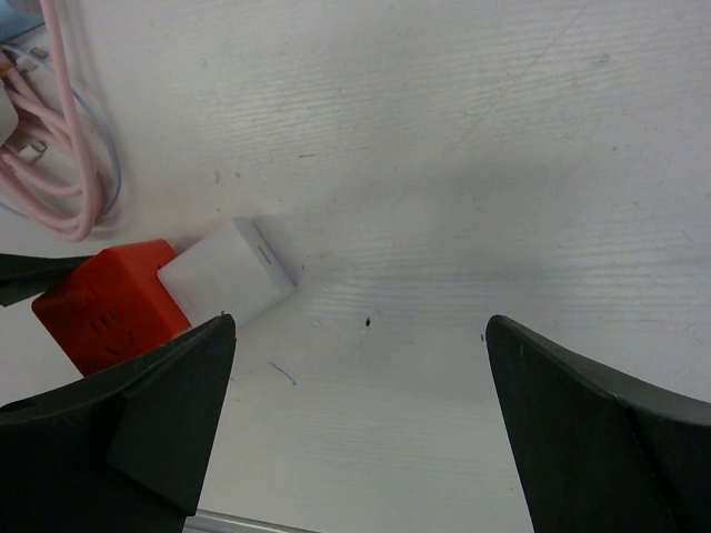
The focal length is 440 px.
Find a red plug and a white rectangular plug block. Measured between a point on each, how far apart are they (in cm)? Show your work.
Red plug: pixel (109, 313), depth ≈ 23.2 cm
White rectangular plug block: pixel (230, 272), depth ≈ 24.4 cm
Offset in the image plane ≈ 6.5 cm
Depth offset = 24.4 - 23.2 = 1.2 cm
Straight-line distance = sqrt(offset in the image plane^2 + depth offset^2) = sqrt(6.5^2 + 1.2^2) = 6.6 cm
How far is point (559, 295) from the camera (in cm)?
22.4
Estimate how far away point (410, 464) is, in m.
0.28
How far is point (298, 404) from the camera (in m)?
0.30
